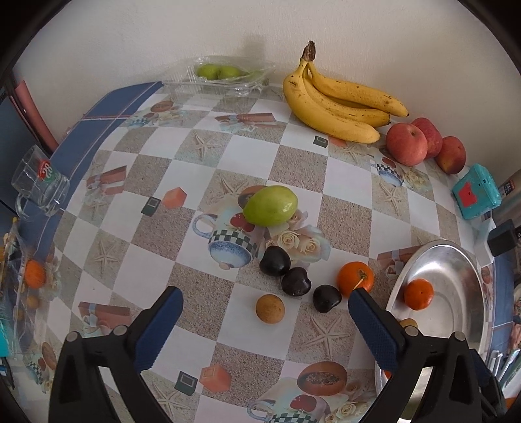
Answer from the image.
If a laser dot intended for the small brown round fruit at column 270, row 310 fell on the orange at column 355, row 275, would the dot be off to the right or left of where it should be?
right
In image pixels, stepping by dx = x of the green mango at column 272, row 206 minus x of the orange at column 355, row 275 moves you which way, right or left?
left
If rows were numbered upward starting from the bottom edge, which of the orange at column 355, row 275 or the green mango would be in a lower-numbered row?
the orange
